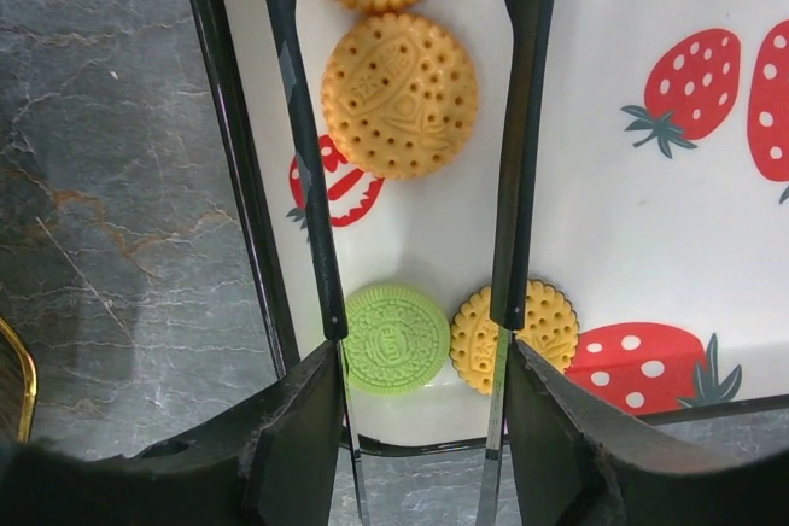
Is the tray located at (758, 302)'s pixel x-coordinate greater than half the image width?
Yes
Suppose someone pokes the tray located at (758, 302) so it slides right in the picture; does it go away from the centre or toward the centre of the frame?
Away from the centre
